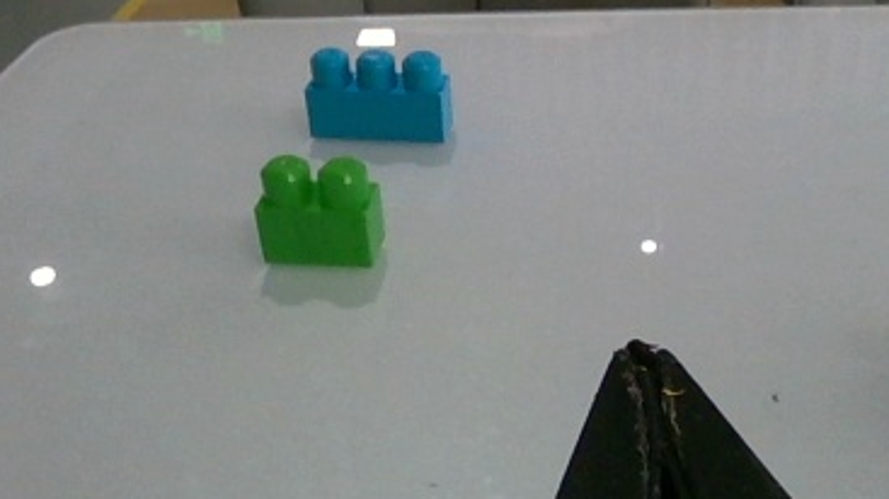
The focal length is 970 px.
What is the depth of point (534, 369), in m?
0.469
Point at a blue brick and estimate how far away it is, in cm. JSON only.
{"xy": [393, 105], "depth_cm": 64.9}
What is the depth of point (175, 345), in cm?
48.8
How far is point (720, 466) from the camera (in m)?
0.078
